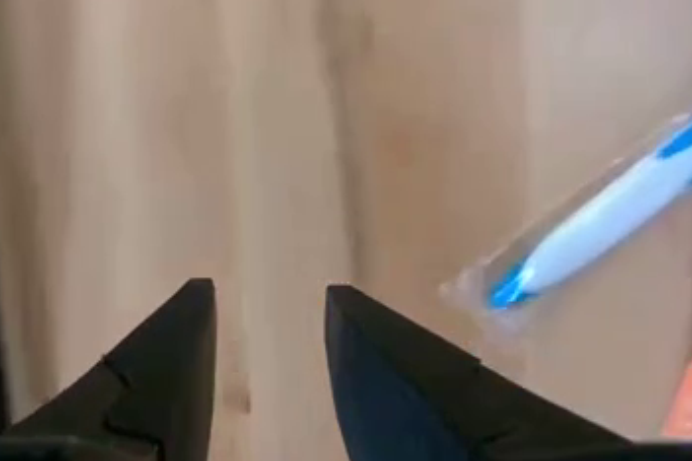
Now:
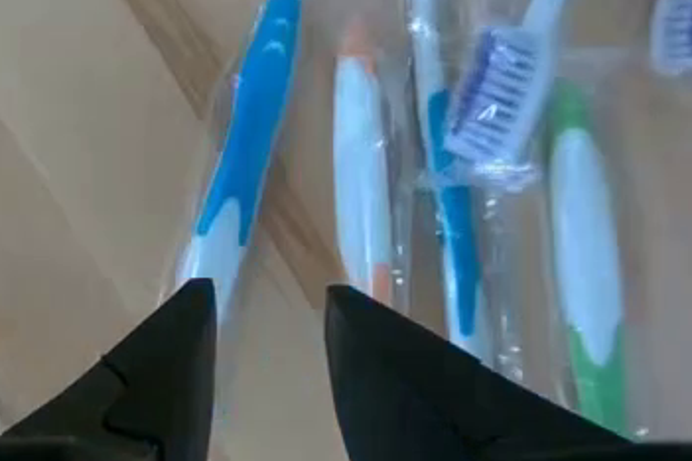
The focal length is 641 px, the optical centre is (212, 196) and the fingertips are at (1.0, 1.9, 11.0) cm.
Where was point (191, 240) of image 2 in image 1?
[642, 160]
